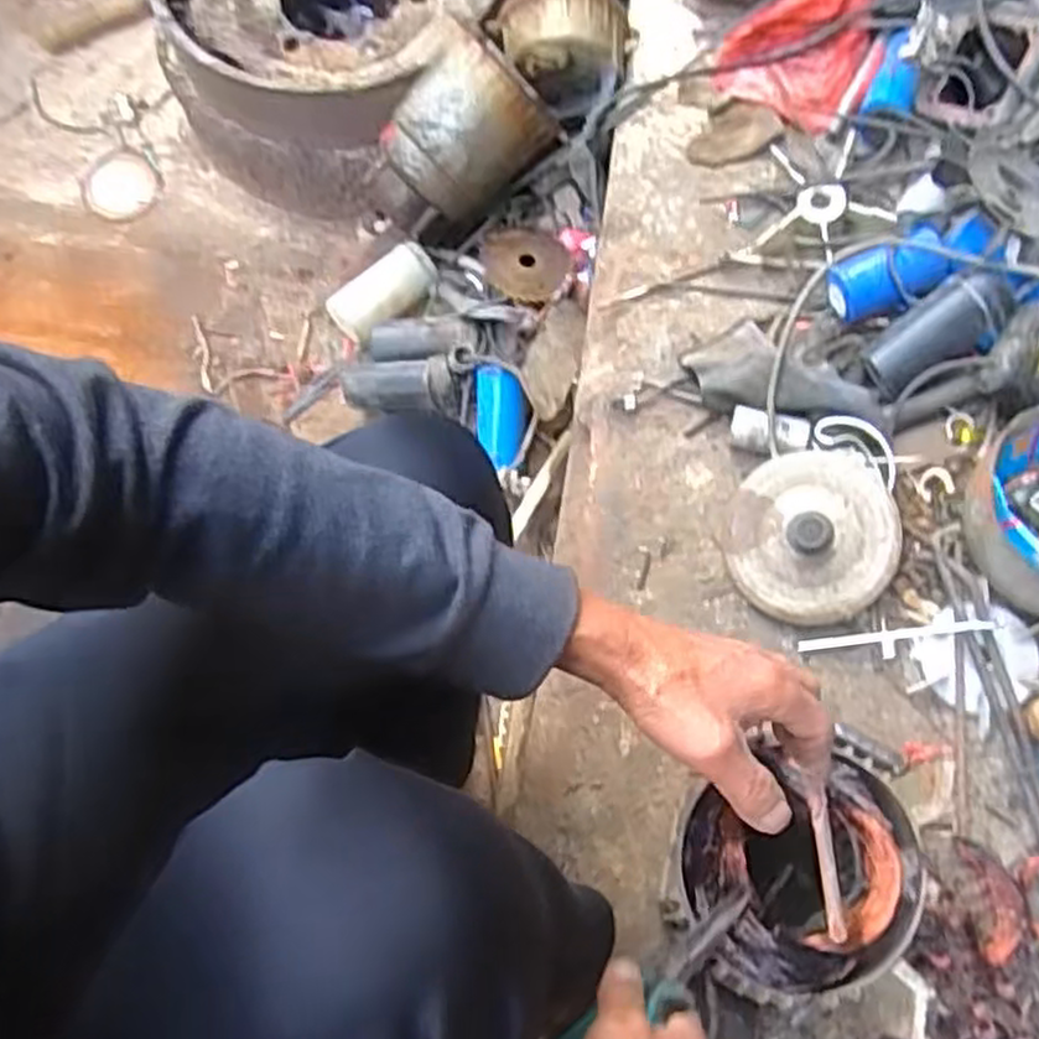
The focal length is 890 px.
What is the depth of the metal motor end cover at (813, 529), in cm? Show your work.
Edges: (813, 449), (813, 630)
Actual size: about 15.3 cm
Size in the image = 630 - 449 = 181 px
Distance from the camera = focal length * actual size / size in the image = 890 * 15.3 / 181 = 75.2 cm
